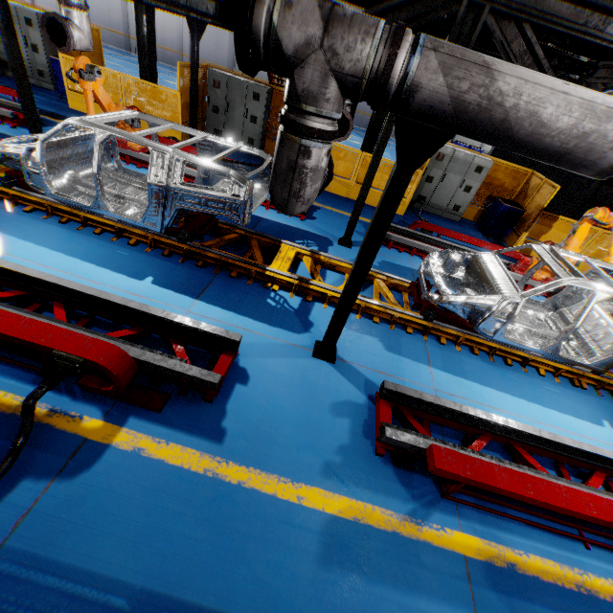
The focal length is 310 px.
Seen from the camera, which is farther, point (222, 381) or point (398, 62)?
point (222, 381)

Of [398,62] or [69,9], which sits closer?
[398,62]

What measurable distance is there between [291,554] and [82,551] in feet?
5.62

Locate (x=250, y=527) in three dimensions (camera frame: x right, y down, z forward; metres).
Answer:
(-0.52, 2.06, 2.85)

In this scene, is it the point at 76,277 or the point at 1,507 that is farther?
the point at 76,277

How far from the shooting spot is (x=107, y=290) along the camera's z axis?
4.62 m

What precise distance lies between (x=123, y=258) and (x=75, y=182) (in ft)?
6.87

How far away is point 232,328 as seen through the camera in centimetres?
468

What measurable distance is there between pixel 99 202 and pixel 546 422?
804 cm

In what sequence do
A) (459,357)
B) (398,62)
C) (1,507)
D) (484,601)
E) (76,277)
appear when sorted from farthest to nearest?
(459,357)
(76,277)
(484,601)
(1,507)
(398,62)

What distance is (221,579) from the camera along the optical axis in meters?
2.54

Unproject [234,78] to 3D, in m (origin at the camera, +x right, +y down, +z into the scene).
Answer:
(-2.41, -7.62, 10.22)

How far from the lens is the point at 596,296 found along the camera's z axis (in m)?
4.71

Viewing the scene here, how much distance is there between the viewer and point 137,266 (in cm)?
520

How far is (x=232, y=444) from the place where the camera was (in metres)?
3.38

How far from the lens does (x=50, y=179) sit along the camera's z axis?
5082 mm

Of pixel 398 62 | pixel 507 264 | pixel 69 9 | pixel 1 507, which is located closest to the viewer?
pixel 398 62

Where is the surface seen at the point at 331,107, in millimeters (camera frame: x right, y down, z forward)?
(198, -1548, 2387)

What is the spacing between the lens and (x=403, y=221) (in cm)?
1017

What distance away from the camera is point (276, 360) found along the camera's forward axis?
4418mm

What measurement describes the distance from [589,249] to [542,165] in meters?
6.71

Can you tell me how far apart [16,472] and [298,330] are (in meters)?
3.51

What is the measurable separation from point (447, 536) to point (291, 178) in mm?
3923
